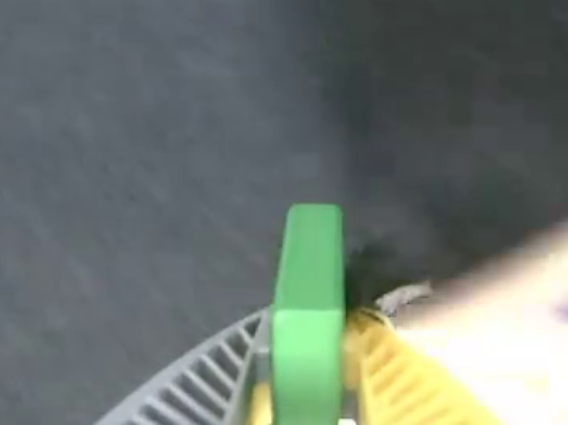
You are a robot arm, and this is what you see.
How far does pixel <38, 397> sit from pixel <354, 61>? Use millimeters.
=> 116
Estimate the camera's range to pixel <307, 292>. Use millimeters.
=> 110
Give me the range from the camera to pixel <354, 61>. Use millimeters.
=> 141
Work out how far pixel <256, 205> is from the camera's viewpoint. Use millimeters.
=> 157
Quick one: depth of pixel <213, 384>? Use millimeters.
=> 107
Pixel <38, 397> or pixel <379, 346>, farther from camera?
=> pixel <38, 397>
